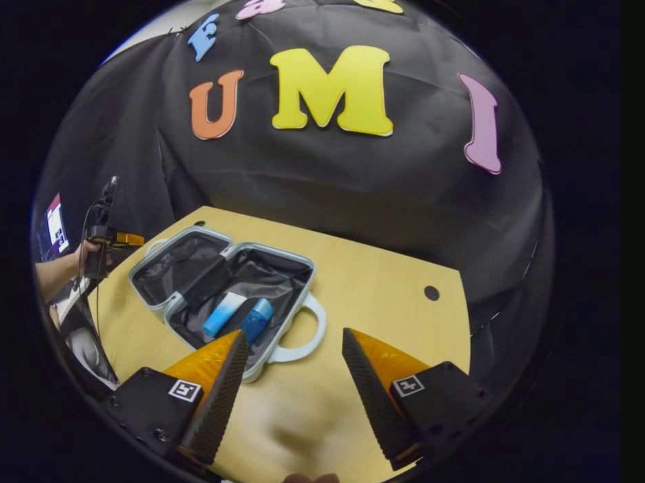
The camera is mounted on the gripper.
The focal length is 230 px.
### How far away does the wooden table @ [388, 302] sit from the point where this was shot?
49.2 cm

